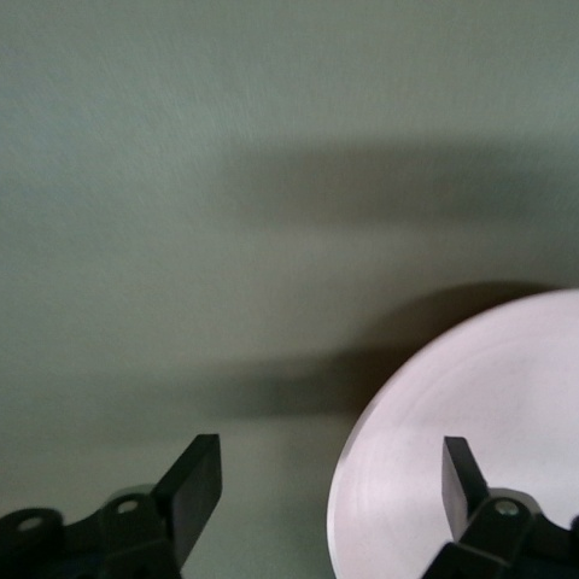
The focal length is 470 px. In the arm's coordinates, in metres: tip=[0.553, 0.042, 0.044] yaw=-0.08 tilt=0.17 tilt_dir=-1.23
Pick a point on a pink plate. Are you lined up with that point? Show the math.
Pink plate: pixel (549, 410)
Where the gripper would land: (329, 406)
Error right in the picture ≈ 0.103 m
Error up in the picture ≈ -0.007 m
Picture right, in the arm's axes = (cos(yaw), sin(yaw)) = (cos(-0.08), sin(-0.08)) = (0.997, -0.080)
Picture up, in the arm's axes = (-sin(yaw), cos(yaw)) = (0.080, 0.997)
Move = error right × picture right + error up × picture up = 0.103 × (0.997, -0.080) + (-0.007) × (0.080, 0.997) = (0.102, -0.015) m
Target = tip + move = (0.553, 0.042) + (0.102, -0.015) = (0.655, 0.027) m
Distance to move = √(0.102² + (-0.015)²) = 0.103 m
Lined up (within 0.02 m)? 0.103 ≥ 0.02, so no
